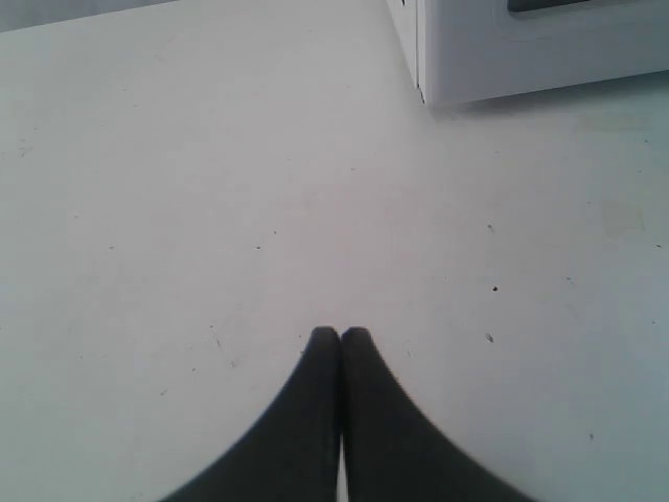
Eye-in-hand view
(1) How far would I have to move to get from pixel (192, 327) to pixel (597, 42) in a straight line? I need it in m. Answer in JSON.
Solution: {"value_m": 0.362}
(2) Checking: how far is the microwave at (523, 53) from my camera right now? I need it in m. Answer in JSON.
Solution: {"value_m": 0.399}
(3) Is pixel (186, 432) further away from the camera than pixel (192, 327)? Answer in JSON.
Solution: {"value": false}
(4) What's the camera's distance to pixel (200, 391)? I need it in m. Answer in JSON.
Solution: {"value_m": 0.267}
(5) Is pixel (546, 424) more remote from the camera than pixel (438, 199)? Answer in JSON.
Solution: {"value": false}
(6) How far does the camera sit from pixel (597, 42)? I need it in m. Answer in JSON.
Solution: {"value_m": 0.399}
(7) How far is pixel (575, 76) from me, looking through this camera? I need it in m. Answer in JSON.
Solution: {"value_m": 0.415}
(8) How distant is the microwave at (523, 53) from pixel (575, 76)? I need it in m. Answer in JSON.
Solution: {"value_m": 0.052}
